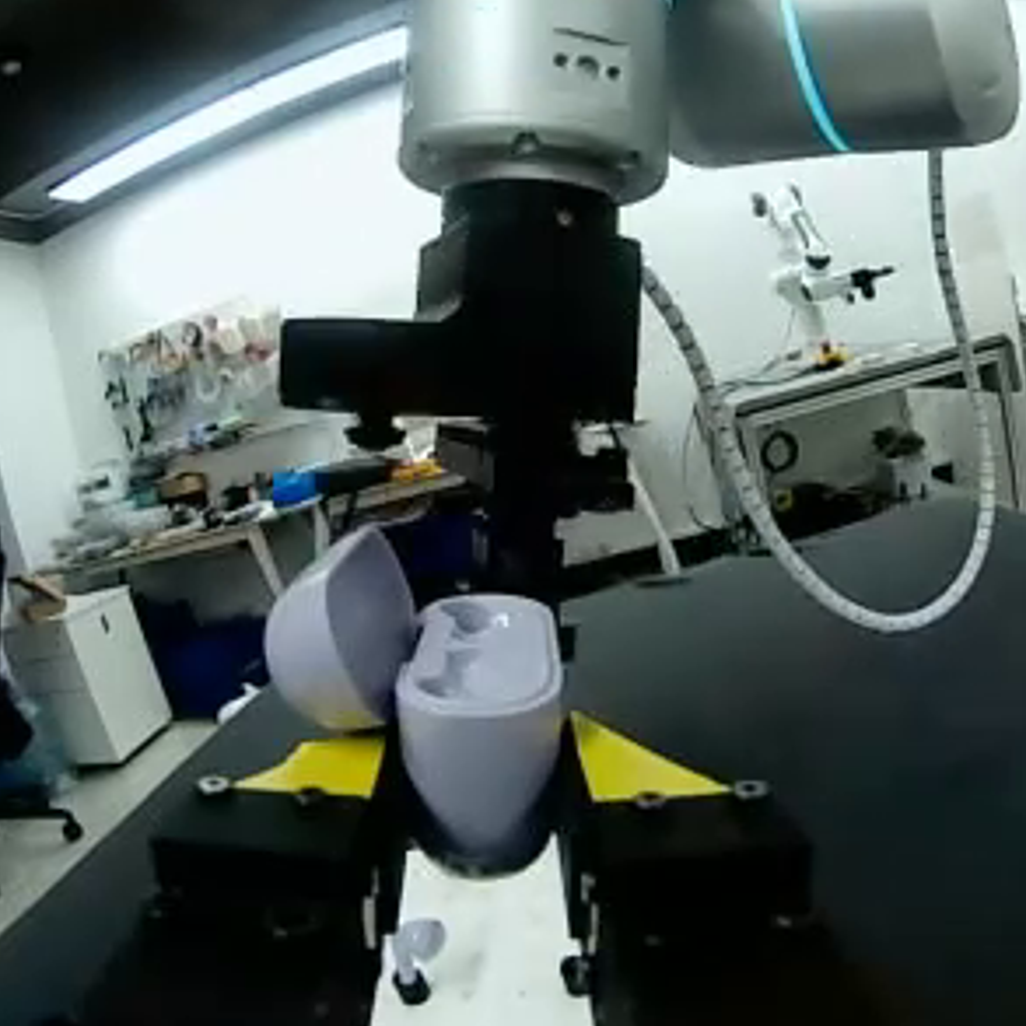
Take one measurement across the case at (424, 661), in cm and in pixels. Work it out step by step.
True span ≈ 4.7 cm
Opposite edges: (315, 562), (548, 774)
Span in pixels = √((548 − 315)² + (774 − 562)²) = 315 px
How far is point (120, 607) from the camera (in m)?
2.593
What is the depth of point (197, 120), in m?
2.776
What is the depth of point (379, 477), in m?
2.682
